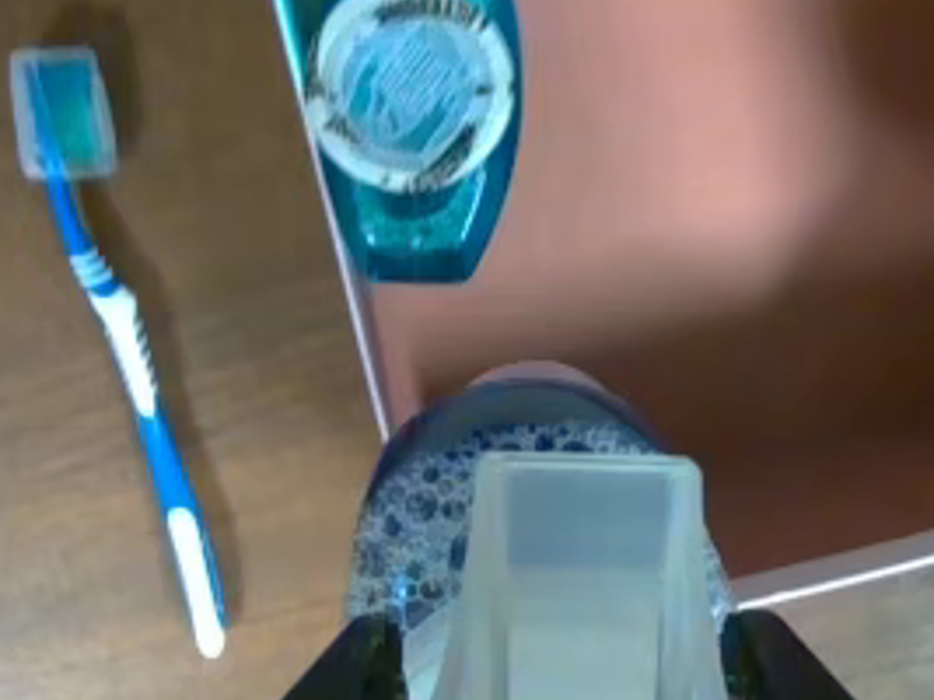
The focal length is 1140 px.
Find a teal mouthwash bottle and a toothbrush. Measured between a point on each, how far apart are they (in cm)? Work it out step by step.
Teal mouthwash bottle: at (414, 57), depth: about 16.5 cm
Toothbrush: at (57, 106), depth: about 32.1 cm
Gap in the image plane: about 12.5 cm
Depth gap = 32.1 - 16.5 = 15.6 cm
Total distance = sqrt(gap in the image plane^2 + depth gap^2) = sqrt(12.5^2 + 15.6^2) = 20.0 cm
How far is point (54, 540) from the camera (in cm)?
35.2
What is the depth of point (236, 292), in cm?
34.5
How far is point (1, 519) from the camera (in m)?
0.350
